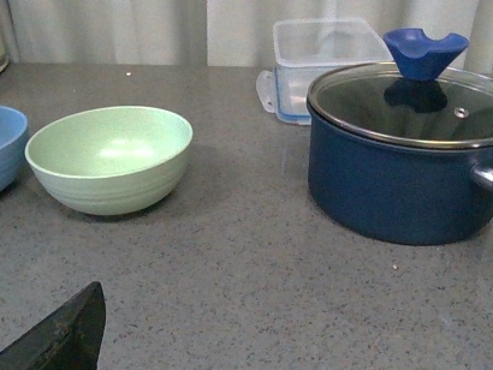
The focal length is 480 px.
Along the gripper's pointing direction, would the green bowl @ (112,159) lie beyond a 14 cm advance? yes
Side of the green bowl with respect to the end effector: left or right? left
